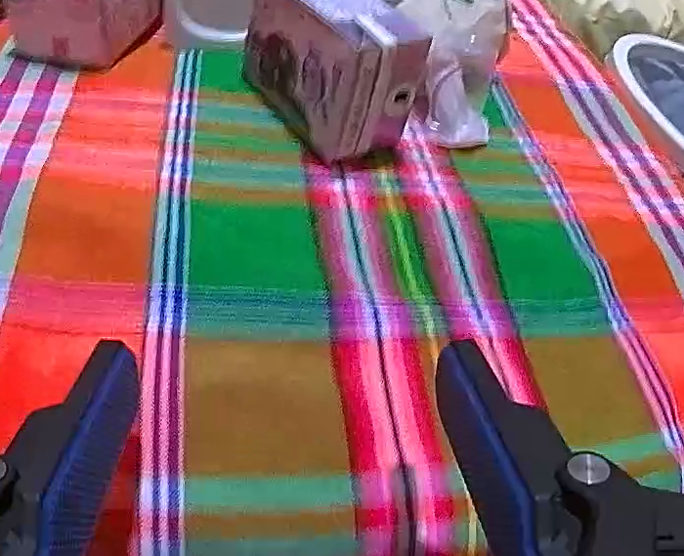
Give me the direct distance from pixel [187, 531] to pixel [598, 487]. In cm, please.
9.6 cm

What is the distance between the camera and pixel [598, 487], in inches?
3.1 in.

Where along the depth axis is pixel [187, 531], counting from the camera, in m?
It's 0.133 m away.

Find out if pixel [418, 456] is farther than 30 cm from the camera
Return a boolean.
False

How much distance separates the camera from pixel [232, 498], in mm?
Roughly 139 mm.

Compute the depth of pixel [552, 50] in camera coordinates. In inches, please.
It's about 13.9 in away.

